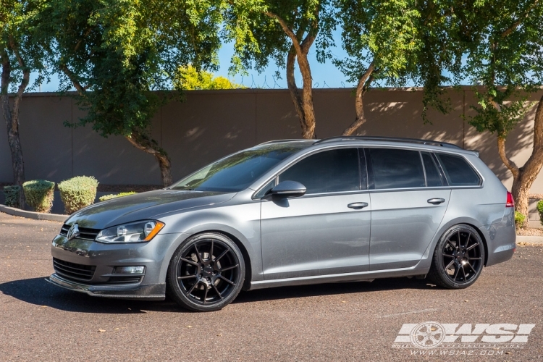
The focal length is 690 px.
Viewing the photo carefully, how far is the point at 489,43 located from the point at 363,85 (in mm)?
3616

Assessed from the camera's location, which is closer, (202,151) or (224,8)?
(224,8)

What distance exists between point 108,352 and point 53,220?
11.0 meters

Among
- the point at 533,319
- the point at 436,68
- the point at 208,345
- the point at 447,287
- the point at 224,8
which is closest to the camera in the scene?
the point at 208,345

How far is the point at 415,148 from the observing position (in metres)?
7.98

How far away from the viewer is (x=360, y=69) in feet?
58.8

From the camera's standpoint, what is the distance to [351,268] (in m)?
7.23

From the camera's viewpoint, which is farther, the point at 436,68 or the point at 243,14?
the point at 436,68

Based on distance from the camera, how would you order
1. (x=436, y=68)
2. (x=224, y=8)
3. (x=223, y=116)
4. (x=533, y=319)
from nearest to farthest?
(x=533, y=319) < (x=224, y=8) < (x=436, y=68) < (x=223, y=116)

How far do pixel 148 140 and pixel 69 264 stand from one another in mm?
14858

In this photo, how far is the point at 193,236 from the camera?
21.3ft

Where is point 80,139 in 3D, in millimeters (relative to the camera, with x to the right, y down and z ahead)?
(-6687, -1454, 24203)

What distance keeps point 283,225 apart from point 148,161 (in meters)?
17.0

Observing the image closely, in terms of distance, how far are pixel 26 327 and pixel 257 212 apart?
2.33 metres

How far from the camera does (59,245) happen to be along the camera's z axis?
688 cm

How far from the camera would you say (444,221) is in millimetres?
7711

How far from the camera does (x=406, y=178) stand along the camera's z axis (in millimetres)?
7762

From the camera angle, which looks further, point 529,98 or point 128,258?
point 529,98

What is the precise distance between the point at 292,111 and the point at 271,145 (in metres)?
13.7

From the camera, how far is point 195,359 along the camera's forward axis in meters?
5.10

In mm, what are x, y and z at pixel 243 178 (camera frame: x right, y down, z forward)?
(-291, -26, 7234)

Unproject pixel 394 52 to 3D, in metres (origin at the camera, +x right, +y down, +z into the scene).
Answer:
(2.65, -2.76, 14.87)

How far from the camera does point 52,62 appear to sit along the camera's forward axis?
69.4ft
